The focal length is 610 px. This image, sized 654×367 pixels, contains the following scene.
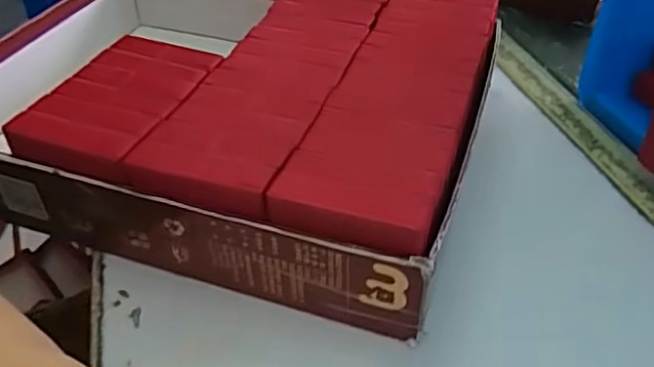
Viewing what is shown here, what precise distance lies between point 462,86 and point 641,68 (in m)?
0.223

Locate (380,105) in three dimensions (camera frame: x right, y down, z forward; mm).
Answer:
(36, -52, 409)

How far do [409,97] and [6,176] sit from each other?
0.913 feet

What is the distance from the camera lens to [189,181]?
1.178ft

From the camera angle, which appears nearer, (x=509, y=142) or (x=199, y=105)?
(x=199, y=105)

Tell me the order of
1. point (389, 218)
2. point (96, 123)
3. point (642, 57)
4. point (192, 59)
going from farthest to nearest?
1. point (642, 57)
2. point (192, 59)
3. point (96, 123)
4. point (389, 218)

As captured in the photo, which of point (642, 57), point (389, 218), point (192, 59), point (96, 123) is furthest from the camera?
point (642, 57)

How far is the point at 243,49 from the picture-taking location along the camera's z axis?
1.520ft

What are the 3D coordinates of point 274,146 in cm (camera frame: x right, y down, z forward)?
(-3.2, -2.3, 37.5)

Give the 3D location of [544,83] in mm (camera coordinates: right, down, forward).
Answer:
(211, -97, 585)

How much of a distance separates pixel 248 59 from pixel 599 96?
0.327m

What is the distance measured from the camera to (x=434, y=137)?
1.233 ft

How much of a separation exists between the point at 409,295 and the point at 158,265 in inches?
7.08

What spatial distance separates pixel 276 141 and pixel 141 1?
14.88 inches

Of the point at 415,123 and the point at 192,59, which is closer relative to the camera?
the point at 415,123

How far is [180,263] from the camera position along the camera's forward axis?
41.5cm

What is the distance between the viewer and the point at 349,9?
0.496 meters

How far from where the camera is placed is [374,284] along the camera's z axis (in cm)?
35.4

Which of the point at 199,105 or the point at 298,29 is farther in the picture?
the point at 298,29

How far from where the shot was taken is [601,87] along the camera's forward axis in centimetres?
55.3

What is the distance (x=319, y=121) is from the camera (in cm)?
39.4

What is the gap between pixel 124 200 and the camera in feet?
1.263

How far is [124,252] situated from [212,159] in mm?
116
